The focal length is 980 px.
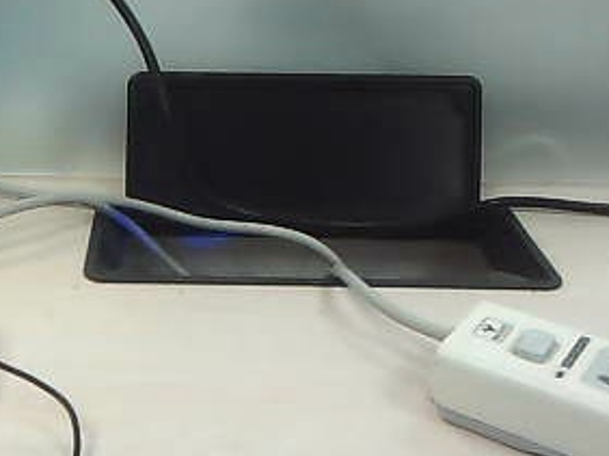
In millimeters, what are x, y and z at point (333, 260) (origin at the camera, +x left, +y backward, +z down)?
(-16, -551, 18)

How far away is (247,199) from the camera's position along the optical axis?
61.6 cm

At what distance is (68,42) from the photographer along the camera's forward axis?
0.62 m

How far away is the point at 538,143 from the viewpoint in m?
0.69

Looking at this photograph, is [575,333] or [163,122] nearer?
[575,333]

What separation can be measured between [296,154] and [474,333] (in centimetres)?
21.8

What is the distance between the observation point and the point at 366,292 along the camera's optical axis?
524mm

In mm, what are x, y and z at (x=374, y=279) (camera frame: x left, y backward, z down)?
(-38, -553, 29)

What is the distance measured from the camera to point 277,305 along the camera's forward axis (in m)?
0.52

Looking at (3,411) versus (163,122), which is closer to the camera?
(3,411)

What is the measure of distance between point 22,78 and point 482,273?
314 mm

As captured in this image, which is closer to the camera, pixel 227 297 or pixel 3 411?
pixel 3 411

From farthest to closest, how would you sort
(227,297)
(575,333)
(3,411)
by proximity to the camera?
(227,297), (575,333), (3,411)

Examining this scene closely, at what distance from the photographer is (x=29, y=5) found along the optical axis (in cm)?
60.4

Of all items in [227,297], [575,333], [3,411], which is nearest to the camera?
[3,411]

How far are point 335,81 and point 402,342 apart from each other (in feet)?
0.67

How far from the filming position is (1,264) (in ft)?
1.76

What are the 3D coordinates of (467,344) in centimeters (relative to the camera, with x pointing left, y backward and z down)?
(-6.9, -43.3, 5.0)

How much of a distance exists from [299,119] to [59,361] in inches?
9.51

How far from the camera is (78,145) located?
25.55 inches

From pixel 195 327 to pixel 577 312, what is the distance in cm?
20.1

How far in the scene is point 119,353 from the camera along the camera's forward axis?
466mm

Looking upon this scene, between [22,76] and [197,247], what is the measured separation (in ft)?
0.57
